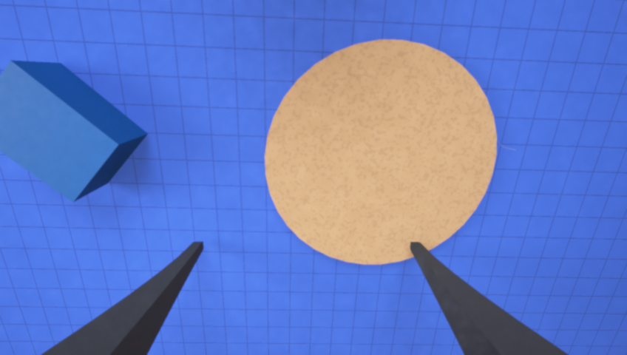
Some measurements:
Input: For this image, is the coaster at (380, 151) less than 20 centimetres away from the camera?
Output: yes
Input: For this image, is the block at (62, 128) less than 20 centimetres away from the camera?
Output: yes
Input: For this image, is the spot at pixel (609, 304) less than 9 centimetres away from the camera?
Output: no
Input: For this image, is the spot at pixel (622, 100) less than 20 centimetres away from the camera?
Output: yes
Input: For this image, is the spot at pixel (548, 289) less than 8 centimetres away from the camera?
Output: no
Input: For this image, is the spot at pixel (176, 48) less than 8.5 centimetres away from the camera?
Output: no
